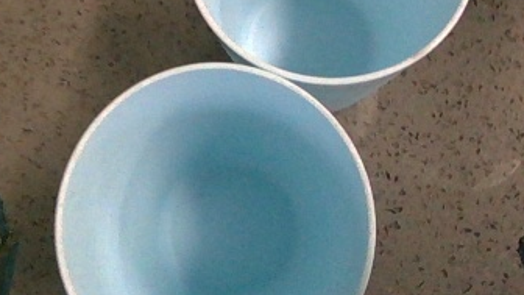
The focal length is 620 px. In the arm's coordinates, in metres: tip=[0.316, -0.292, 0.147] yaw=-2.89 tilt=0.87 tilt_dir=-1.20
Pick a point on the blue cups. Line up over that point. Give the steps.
Blue cups: pixel (217, 225)
Going straight down, the gripper lands at: (268, 247)
Error right in the picture ≈ -0.018 m
Error up in the picture ≈ 0.008 m
Picture right, in the arm's axes = (cos(yaw), sin(yaw)) = (cos(-2.89), sin(-2.89)) = (-0.969, -0.249)
Picture up, in the arm's axes = (-sin(yaw), cos(yaw)) = (0.249, -0.969)
Move = error right × picture right + error up × picture up = -0.018 × (-0.969, -0.249) + 0.008 × (0.249, -0.969) = (0.019, -0.003) m
Goal = tip + move = (0.316, -0.292) + (0.019, -0.003) = (0.335, -0.295) m
Distance to move = √(0.019² + (-0.003)²) = 0.019 m
Lined up to begin with (within 0.02 m)? 0.019 < 0.02, so yes
